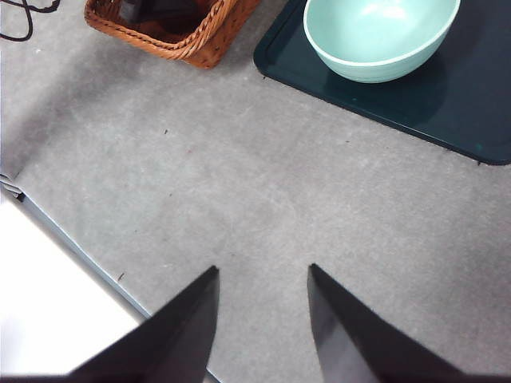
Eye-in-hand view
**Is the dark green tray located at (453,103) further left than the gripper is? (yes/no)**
No

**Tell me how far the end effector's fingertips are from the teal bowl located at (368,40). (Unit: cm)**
29.6 centimeters

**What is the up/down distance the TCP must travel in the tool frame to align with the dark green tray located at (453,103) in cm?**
3.1 centimeters up

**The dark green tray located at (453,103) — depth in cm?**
30.0 centimeters

